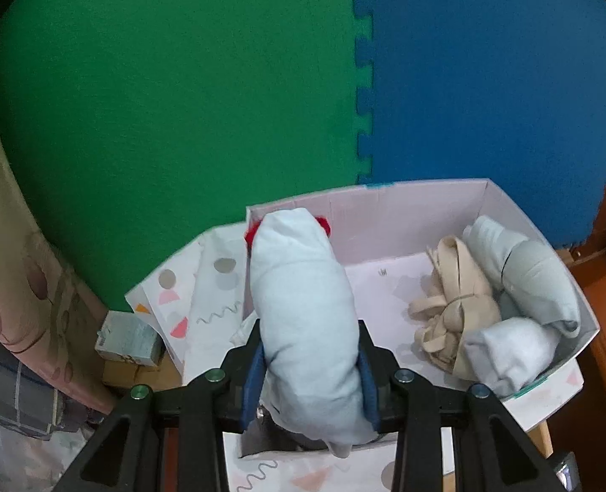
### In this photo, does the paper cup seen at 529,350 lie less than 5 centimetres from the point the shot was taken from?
I can't find the paper cup in this picture.

